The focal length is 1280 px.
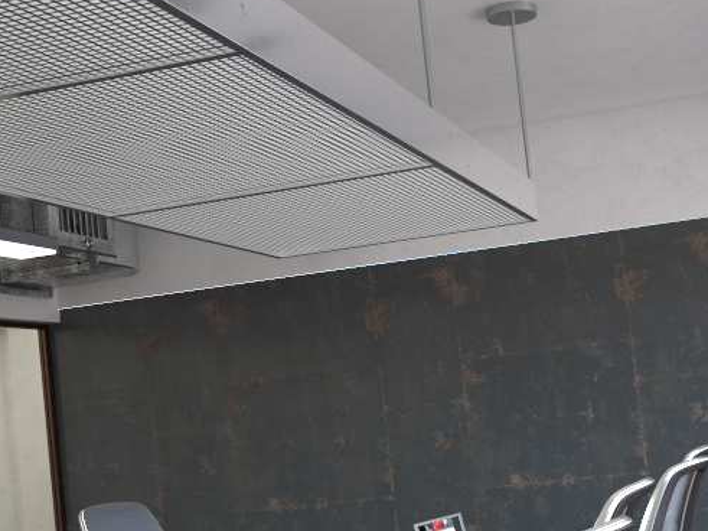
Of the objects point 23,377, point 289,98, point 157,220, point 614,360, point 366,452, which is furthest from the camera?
point 23,377

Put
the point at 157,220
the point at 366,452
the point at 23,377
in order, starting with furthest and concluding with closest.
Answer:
the point at 23,377
the point at 366,452
the point at 157,220

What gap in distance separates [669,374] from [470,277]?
1.54 metres

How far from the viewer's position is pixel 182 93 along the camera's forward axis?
3.54m

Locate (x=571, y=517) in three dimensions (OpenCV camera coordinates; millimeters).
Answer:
(1468, 1704, 8488)

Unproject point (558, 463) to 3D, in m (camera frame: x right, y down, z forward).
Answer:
(1.39, 1.35, 8.55)

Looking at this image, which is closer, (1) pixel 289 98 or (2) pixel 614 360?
(1) pixel 289 98

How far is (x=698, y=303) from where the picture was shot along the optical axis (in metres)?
8.32

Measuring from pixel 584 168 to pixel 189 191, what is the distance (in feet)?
14.5

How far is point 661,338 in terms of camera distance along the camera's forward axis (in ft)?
27.5

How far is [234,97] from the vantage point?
3627mm

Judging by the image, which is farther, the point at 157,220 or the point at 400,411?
the point at 400,411

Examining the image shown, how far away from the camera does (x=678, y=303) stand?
8.37 meters

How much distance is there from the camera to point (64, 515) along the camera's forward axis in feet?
32.1

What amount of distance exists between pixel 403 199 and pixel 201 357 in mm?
4427

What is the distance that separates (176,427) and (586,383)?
3070mm

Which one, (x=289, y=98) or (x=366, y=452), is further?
(x=366, y=452)

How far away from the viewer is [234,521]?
9.34m

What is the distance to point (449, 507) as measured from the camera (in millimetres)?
8794

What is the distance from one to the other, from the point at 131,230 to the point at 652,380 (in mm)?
3781

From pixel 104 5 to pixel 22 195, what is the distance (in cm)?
188

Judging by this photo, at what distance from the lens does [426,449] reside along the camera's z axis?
889 cm

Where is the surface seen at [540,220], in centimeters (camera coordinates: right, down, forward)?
(128, -31, 875)
